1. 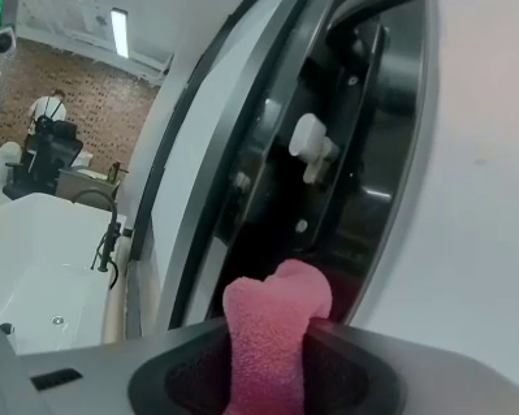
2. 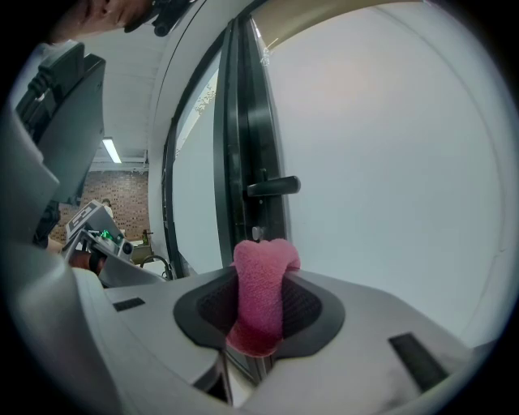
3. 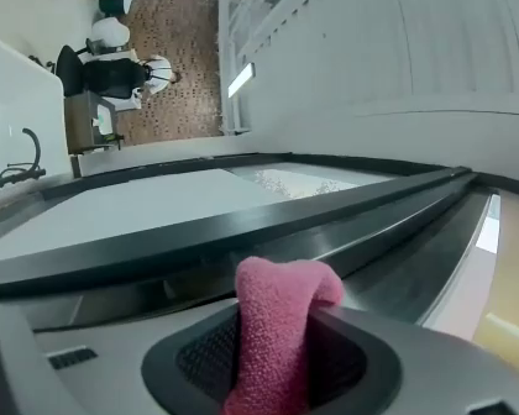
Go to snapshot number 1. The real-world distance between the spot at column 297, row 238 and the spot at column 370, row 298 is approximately 6.2 centimeters.
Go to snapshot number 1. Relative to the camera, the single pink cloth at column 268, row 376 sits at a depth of 7.0 centimeters.
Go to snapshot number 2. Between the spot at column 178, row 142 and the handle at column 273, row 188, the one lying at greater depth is the spot at column 178, row 142.
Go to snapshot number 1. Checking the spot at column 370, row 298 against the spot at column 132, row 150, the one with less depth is the spot at column 370, row 298.
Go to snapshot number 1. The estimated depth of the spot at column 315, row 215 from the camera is 13.1 centimeters.
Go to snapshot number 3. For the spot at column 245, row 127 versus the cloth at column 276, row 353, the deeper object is the spot at column 245, row 127.
